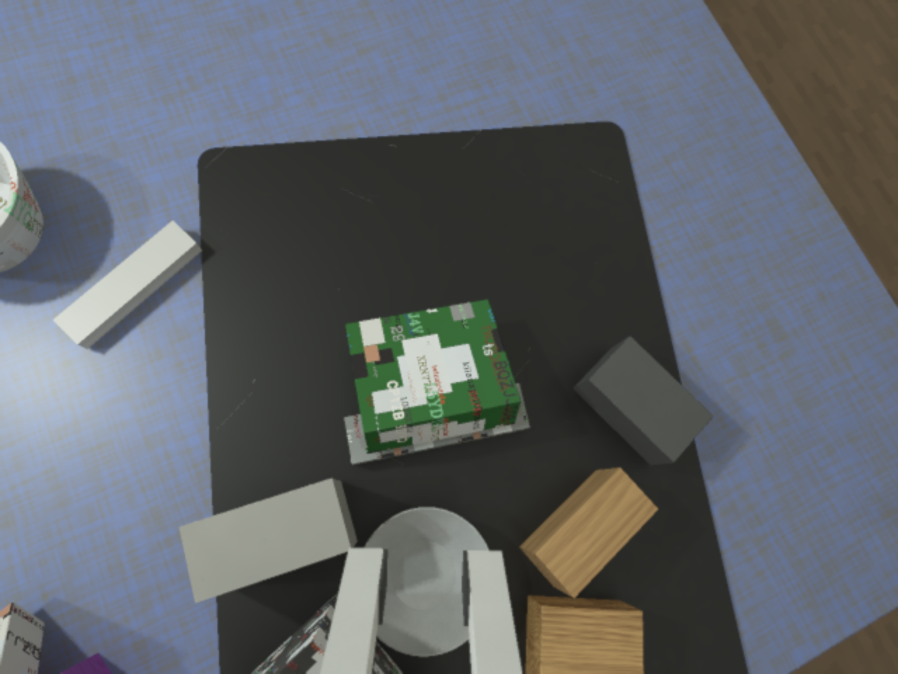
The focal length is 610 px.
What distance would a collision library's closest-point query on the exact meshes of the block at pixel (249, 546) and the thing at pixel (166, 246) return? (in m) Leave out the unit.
0.157
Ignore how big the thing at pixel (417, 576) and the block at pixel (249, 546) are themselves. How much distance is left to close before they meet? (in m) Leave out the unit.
0.006
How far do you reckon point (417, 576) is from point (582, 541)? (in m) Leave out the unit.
0.117
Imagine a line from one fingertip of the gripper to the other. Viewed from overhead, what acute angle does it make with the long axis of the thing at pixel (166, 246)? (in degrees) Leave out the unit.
49
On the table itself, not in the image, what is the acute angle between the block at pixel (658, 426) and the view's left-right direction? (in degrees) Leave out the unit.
45
